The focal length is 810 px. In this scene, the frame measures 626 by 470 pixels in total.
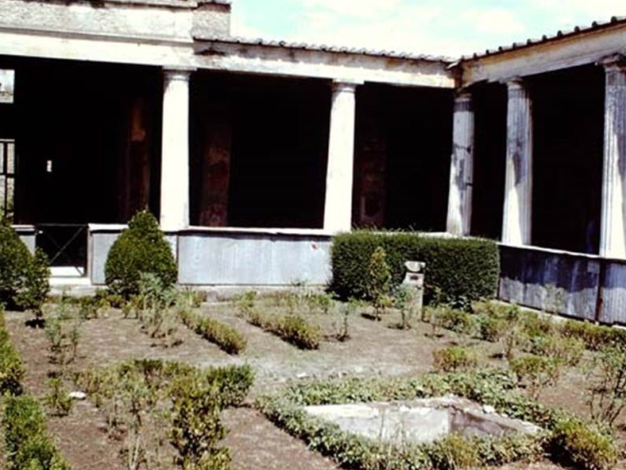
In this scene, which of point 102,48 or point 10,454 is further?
point 102,48

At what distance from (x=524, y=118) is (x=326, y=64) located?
3.88 metres

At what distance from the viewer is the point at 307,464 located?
6.37 meters

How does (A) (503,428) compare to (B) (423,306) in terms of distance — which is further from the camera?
(B) (423,306)

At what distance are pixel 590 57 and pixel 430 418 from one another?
787 centimetres

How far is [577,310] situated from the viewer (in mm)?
13240

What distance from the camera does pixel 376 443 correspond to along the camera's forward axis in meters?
6.53

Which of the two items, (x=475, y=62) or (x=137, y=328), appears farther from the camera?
(x=475, y=62)

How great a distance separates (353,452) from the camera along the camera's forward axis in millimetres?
6360

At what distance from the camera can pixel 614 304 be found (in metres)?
12.6

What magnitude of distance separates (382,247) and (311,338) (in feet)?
13.8

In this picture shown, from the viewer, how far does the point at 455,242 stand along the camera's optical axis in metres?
14.8

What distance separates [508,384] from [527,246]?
6.47m

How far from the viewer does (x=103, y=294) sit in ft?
44.3

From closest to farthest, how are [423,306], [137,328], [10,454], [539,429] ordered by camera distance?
1. [10,454]
2. [539,429]
3. [137,328]
4. [423,306]

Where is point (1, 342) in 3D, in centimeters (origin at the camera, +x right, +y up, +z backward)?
(-366, -126, -940)

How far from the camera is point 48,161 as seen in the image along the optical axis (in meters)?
20.3

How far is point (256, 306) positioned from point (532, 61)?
6.58 m

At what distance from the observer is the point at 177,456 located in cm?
627

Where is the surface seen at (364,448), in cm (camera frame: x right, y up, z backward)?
(40, -168, -635)

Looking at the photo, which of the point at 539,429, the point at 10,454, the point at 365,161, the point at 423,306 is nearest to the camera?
the point at 10,454

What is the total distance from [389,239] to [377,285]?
1.45 metres

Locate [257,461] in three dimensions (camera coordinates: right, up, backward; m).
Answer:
(-0.44, -1.80, -6.40)
